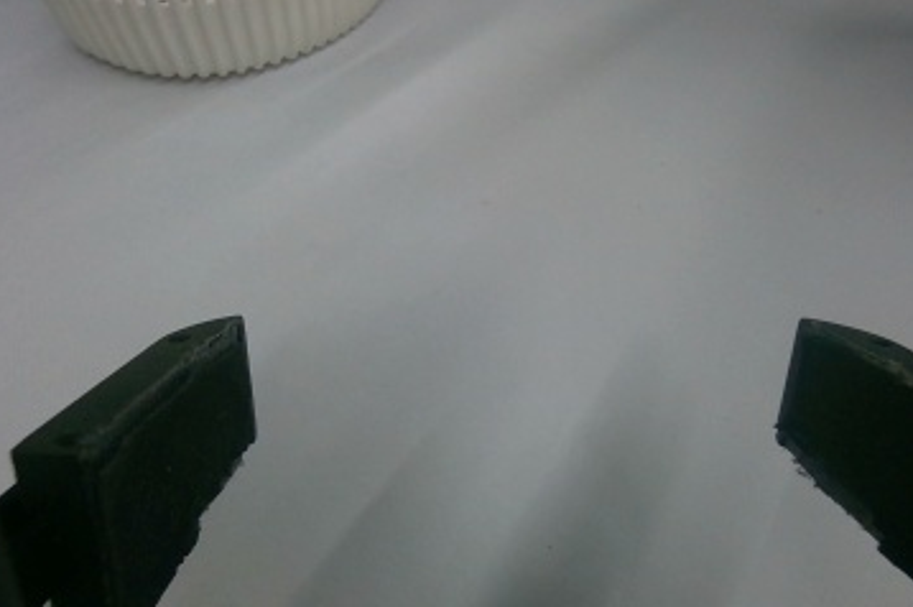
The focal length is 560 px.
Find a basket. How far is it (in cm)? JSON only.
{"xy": [212, 34], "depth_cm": 20.5}
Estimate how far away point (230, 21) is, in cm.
20.3
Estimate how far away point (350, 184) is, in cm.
19.4
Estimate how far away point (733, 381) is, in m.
0.158
